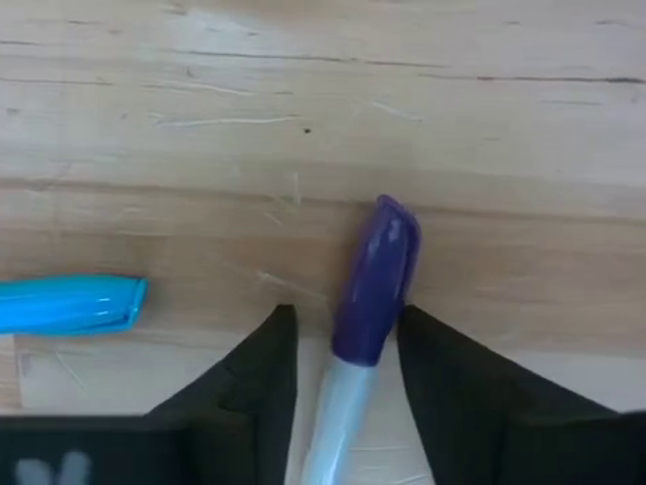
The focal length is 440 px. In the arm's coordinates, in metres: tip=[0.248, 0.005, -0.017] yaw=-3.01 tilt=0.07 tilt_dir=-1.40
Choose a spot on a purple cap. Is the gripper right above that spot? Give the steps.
Purple cap: pixel (378, 276)
Where the gripper would land: (347, 319)
Error right in the image ≈ 0.006 m
Error up in the image ≈ 0.013 m
Image right, in the arm's axes = (cos(yaw), sin(yaw)) = (cos(-3.01), sin(-3.01)) = (-0.991, -0.131)
Image up, in the arm's axes = (-sin(yaw), cos(yaw)) = (0.131, -0.991)
Move = error right × image right + error up × image up = 0.006 × (-0.991, -0.131) + 0.013 × (0.131, -0.991) = (-0.004, -0.014) m
New position = tip + move = (0.248, 0.005) + (-0.004, -0.014) = (0.244, -0.009) m
Length of the move = √((-0.004)² + (-0.014)²) = 0.015 m
Lined up (within 0.02 m)? 0.015 < 0.02, so yes
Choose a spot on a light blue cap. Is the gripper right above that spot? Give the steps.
Light blue cap: pixel (55, 305)
Where the gripper would land: (347, 319)
Error right in the image ≈ -0.068 m
Error up in the image ≈ 0.008 m
Image right, in the arm's axes = (cos(yaw), sin(yaw)) = (cos(-3.01), sin(-3.01)) = (-0.991, -0.131)
Image up, in the arm's axes = (-sin(yaw), cos(yaw)) = (0.131, -0.991)
Move = error right × image right + error up × image up = -0.068 × (-0.991, -0.131) + 0.008 × (0.131, -0.991) = (0.068, 0.001) m
New position = tip + move = (0.248, 0.005) + (0.068, 0.001) = (0.316, 0.006) m
Length of the move = √(0.068² + 0.001²) = 0.068 m
Lined up (within 0.02 m)? 0.068 ≥ 0.02, so no
